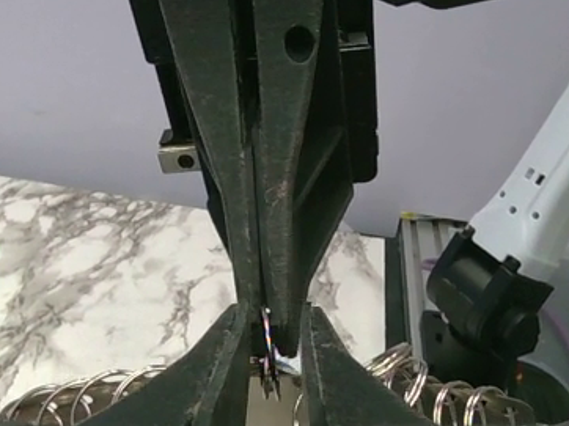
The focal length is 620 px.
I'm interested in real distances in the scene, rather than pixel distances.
| Euclidean the point at (495, 14)–the point at (362, 77) | 56.0 cm |
| viewer distance to the point at (448, 134) | 76.1 cm |
| the point at (495, 14) distance from lens | 68.6 cm |
| the point at (500, 79) range from camera | 72.1 cm |
| distance camera to the point at (362, 77) | 19.8 cm |
